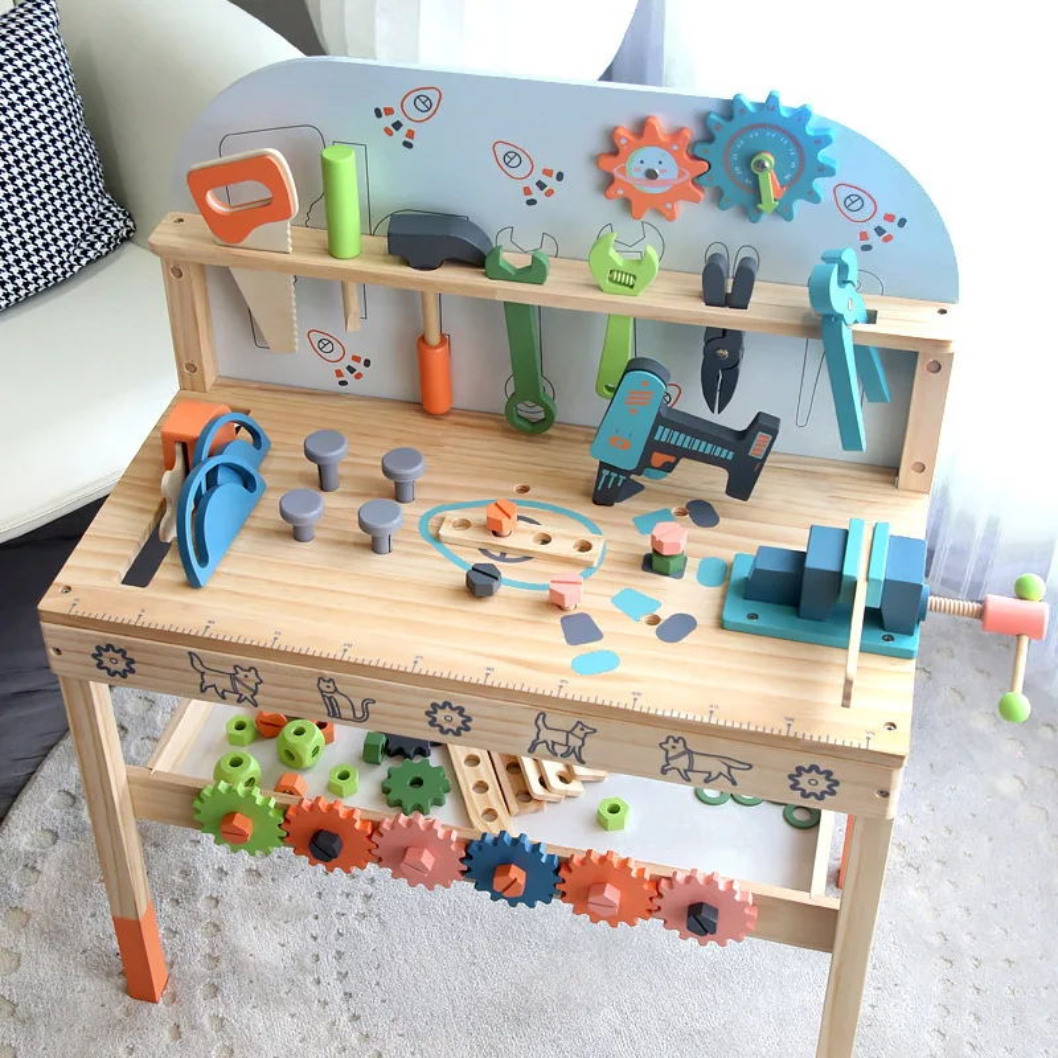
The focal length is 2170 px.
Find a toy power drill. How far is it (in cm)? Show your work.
Pixel: (671, 438)
Opposite edges: (599, 427), (770, 452)
Apparent size = √((770 − 599)² + (452 − 427)²) = 173 px
Physical size ≈ 11.4 cm
Distance from the camera = focal length × physical size / apparent size = 2170 × 11.4 / 173 = 143.0 cm
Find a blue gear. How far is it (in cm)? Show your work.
Pixel: (773, 140)
Opposite edges: (691, 150), (836, 165)
Apparent size = √((836 − 691)² + (165 − 150)²) = 146 px
Physical size ≈ 9.3 cm
Distance from the camera = focal length × physical size / apparent size = 2170 × 9.3 / 146 = 138.2 cm
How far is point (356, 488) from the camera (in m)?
1.481
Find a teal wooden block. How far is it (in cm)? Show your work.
Pixel: (800, 626)
Opposite edges: (724, 599), (917, 652)
Apparent size = √((917 − 724)² + (652 − 599)²) = 200 px
Physical size ≈ 12.6 cm
Distance from the camera = focal length × physical size / apparent size = 2170 × 12.6 / 200 = 136.7 cm
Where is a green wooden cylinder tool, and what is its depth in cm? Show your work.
Pixel: (341, 201)
Opposite edges: (336, 143), (345, 259)
Apparent size = √((345 − 336)² + (259 − 143)²) = 116 px
Physical size ≈ 7.7 cm
Distance from the camera = focal length × physical size / apparent size = 2170 × 7.7 / 116 = 144.0 cm
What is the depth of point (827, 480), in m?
1.491
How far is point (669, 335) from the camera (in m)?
1.483
